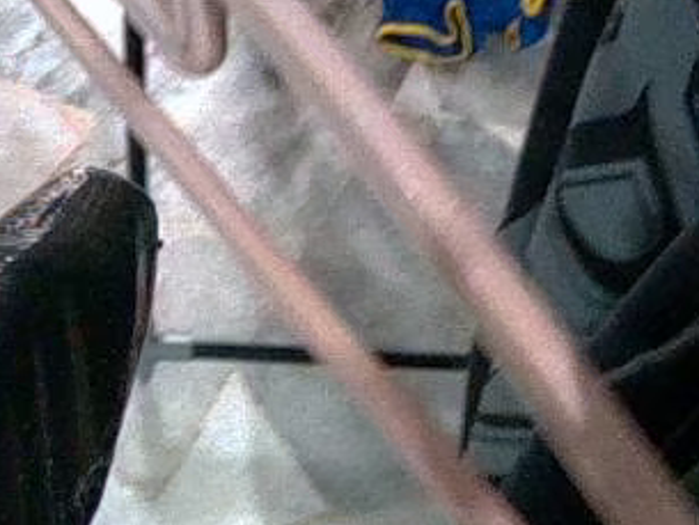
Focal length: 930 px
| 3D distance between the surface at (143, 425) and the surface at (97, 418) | 32.2 inches |
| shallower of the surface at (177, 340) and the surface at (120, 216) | the surface at (120, 216) |
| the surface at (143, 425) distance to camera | 34.6 inches |
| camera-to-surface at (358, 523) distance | 33.1 inches |
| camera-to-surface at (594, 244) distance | 14.6 inches |
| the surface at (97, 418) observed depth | 3.5 inches |
